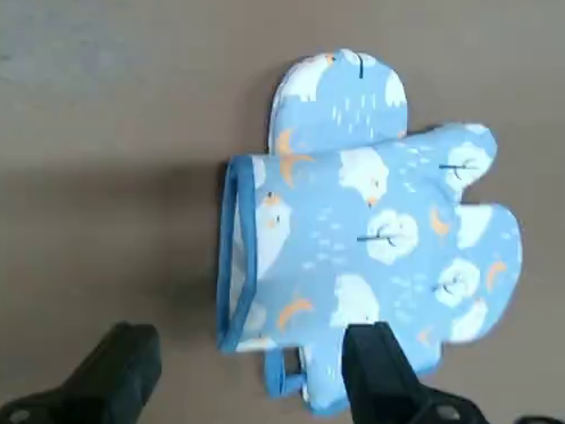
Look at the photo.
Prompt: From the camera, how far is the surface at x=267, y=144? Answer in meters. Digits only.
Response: 0.293

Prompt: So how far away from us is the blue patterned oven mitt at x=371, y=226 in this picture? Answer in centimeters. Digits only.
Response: 28.6

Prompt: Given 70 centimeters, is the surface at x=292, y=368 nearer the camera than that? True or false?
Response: True.

